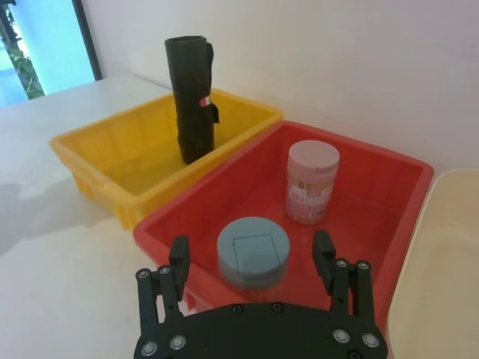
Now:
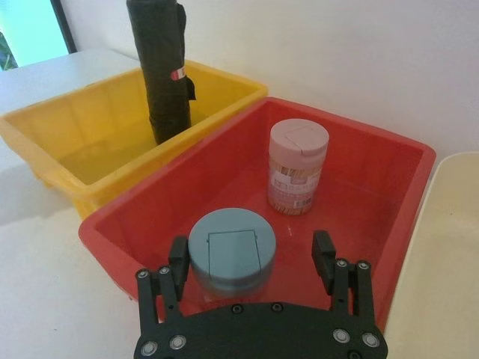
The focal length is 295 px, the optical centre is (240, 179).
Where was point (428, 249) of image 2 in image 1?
[430, 255]
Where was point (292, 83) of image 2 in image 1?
[304, 107]
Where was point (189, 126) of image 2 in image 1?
[214, 146]
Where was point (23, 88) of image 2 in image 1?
[60, 112]
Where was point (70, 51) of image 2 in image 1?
[97, 78]
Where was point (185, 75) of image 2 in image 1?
[211, 102]
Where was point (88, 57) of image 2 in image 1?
[116, 83]
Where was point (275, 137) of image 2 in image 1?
[293, 156]
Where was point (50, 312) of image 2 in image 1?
[100, 306]
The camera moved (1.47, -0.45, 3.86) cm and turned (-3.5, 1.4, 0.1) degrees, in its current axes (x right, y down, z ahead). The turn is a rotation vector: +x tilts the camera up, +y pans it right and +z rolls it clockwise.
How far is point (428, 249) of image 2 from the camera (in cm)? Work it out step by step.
In image 1: (430, 255)
Lens distortion: small
Corrected for the turn = (430, 255) rotated by (3.5, -1.4, -0.1) degrees = (418, 235)
Shift in y = 235 - 249 = -14 px
Pixels from centre = 235 - 179 = 56 px
Depth = (focal length × move down - pixels from centre × move ahead) / shift = (295 × (-0.45) - 56 × 3.86) / (-14) = (-132.75 - 216.16) / (-14) = -348.91 / (-14) = 24.9 cm
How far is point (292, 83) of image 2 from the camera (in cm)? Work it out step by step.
In image 1: (304, 107)
Lens distortion: small
Corrected for the turn = (304, 107) rotated by (3.5, -1.4, -0.1) degrees = (297, 88)
Shift in x = 297 - 292 = 5 px, too small to triangulate
Depth by eye ≈ 40.4 cm
